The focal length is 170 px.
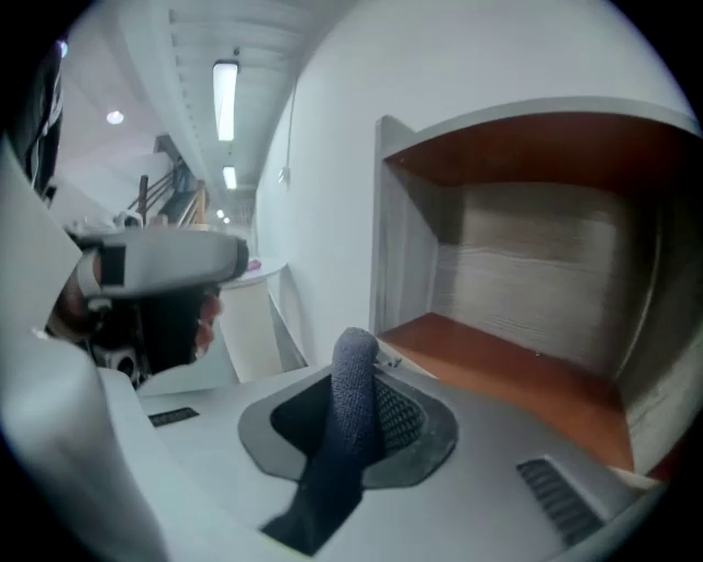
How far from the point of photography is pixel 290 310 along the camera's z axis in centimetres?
124.9

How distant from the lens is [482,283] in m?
0.196

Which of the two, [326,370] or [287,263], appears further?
[287,263]

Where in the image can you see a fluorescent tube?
[225, 102]

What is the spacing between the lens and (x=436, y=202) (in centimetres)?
21.7

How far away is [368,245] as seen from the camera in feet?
1.296

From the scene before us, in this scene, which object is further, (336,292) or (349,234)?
(336,292)

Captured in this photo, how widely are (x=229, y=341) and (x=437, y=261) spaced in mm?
948

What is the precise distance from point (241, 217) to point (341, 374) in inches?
201.50

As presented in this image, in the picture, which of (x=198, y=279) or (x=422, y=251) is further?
(x=422, y=251)

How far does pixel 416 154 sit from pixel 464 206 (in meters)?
0.120

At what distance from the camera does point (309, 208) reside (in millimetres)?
686

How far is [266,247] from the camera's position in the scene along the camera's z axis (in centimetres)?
212.6

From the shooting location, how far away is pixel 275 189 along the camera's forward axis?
1315 mm

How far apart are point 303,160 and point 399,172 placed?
2.520 ft

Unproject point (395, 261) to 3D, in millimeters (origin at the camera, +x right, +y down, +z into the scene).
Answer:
(52, -24, 193)

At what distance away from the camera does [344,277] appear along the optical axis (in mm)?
513

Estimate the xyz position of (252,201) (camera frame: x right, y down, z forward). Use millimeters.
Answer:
(-2731, -2190, 3852)
